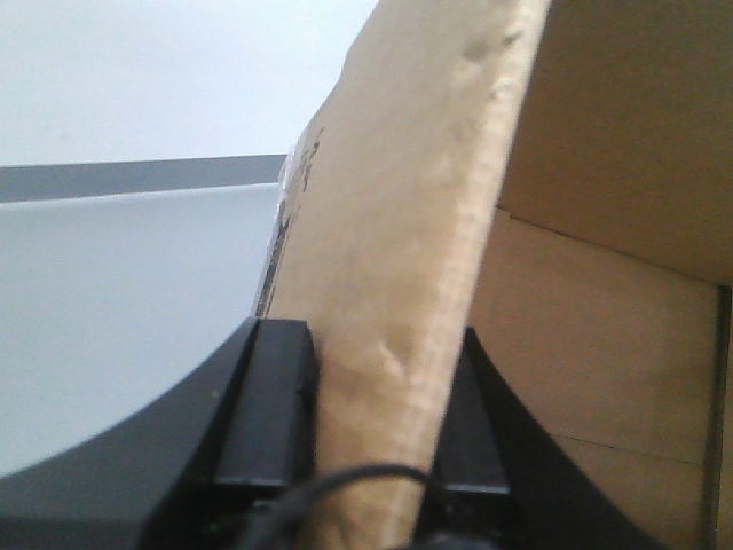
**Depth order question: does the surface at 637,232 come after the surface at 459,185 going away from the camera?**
yes

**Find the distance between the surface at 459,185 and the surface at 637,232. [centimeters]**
32.1

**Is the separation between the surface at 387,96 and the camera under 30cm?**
yes

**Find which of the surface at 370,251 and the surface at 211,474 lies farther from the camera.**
surface at 370,251

